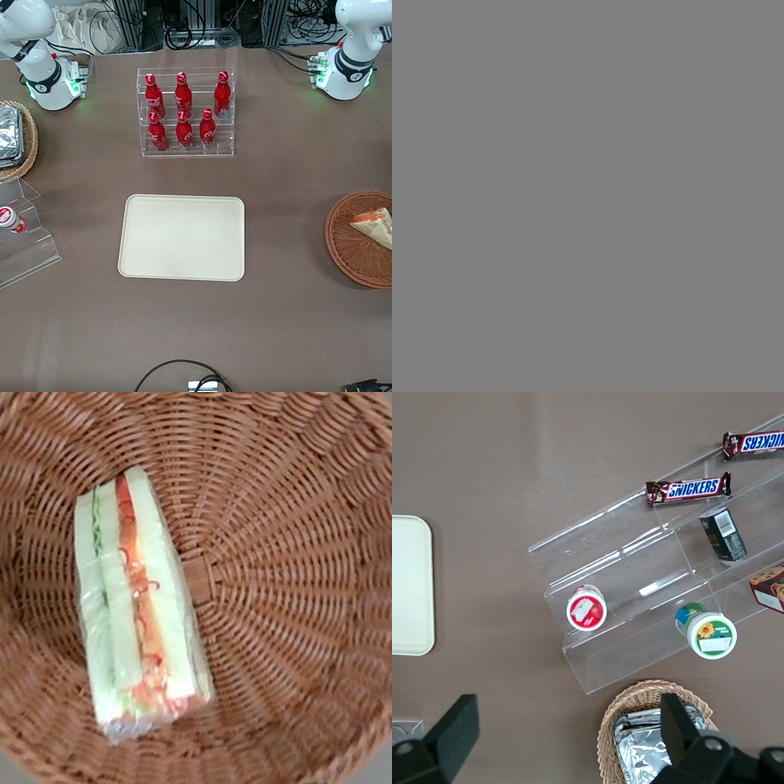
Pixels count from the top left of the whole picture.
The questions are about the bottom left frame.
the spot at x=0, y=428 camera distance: 309 mm
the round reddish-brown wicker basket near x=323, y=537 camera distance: 359 mm
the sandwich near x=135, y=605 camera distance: 283 mm
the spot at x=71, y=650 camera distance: 372 mm
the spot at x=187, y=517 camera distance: 356 mm
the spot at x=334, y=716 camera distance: 358 mm
